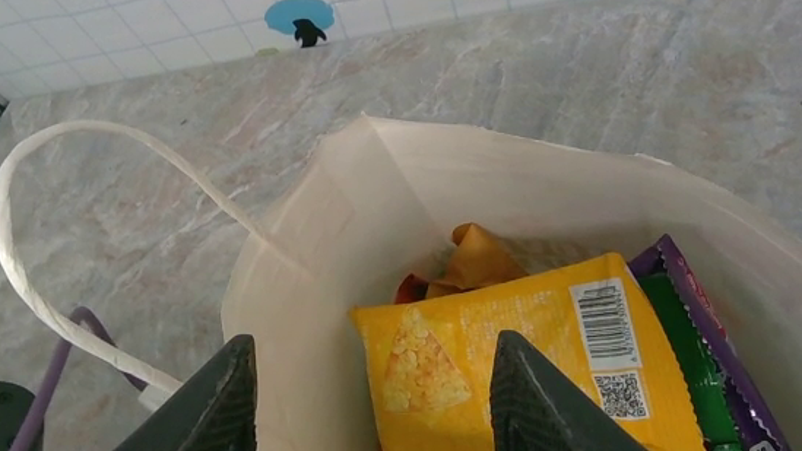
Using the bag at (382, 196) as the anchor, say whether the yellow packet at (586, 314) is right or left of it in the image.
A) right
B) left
A) right
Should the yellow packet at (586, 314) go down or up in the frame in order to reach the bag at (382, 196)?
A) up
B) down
A) up
